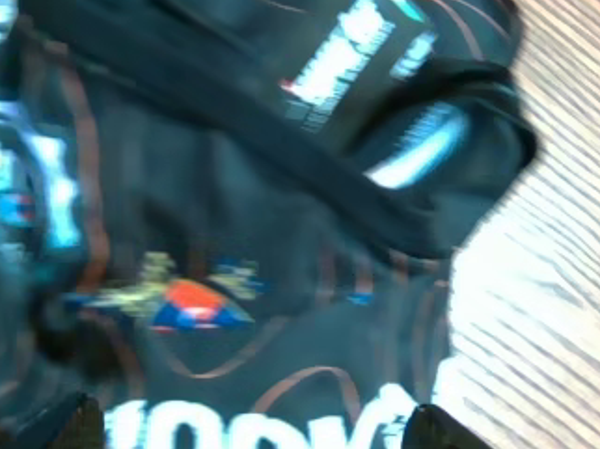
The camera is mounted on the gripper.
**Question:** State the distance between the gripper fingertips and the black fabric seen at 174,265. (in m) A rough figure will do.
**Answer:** About 0.07 m.

